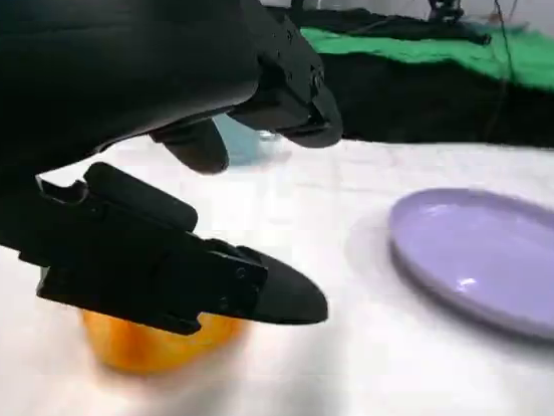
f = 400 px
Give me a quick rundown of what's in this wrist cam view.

A black two-fingered gripper comes in from the left over a white surface, with a blurry orange-yellow object partly hidden beneath it. A light purple plate sits on the right, and a blurry pale teal item is behind the gripper. Black and green material runs across the background.

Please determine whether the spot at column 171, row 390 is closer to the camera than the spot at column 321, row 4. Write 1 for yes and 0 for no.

1

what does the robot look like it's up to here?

It's probably going for the orange-yellow object, maybe to move it to the plate, though one frame can't confirm that.

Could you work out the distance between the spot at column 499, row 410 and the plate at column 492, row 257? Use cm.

16.6

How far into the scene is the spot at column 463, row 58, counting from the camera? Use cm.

80.5

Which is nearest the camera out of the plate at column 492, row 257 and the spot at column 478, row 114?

plate at column 492, row 257

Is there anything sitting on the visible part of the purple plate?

No, the part in view is empty.

